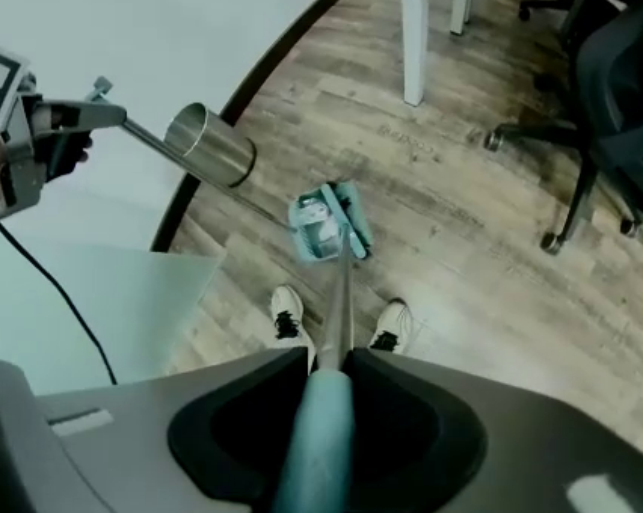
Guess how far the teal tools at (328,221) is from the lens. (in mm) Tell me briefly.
About 712 mm.
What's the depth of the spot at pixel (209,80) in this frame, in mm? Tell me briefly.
I'd say 712 mm.
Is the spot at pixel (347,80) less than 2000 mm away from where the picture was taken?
yes
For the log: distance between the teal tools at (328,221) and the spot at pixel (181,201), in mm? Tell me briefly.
It's about 726 mm.
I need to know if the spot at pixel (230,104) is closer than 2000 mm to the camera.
yes
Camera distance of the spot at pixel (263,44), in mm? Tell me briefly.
I'd say 760 mm.
